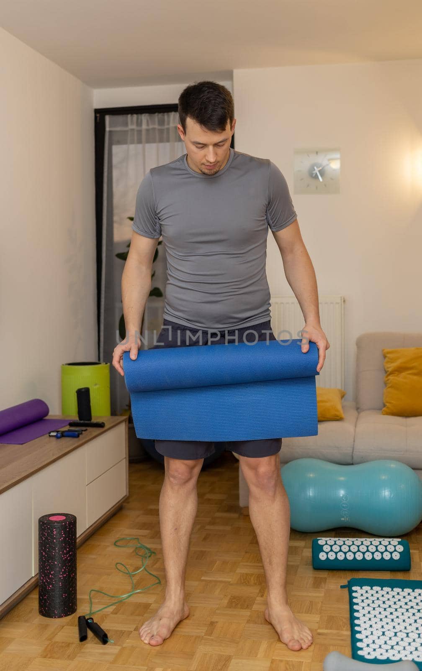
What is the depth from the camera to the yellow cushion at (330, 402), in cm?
332.0
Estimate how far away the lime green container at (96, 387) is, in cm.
370.9
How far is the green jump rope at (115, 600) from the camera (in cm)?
232.4
